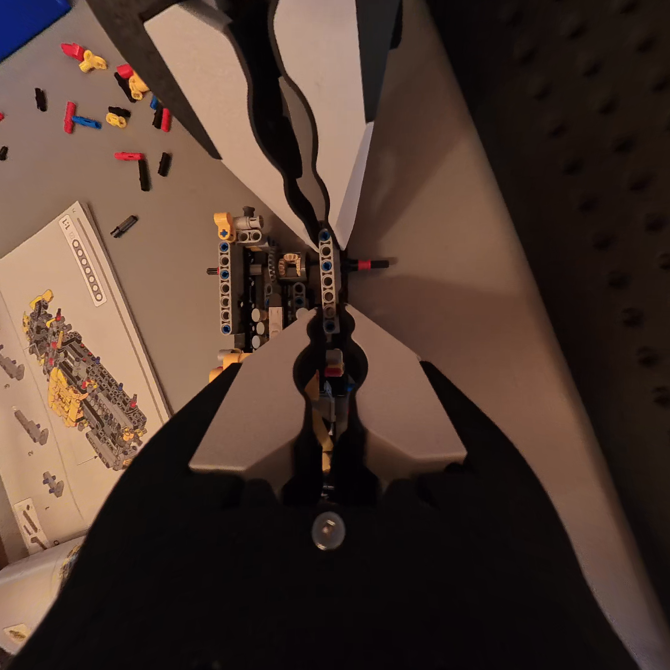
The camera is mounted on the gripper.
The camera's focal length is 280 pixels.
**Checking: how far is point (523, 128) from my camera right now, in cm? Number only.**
15.4

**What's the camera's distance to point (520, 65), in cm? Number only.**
15.2

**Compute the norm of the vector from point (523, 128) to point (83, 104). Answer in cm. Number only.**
32.7

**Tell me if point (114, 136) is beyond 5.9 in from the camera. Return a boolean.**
true

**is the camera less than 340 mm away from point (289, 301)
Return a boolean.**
true

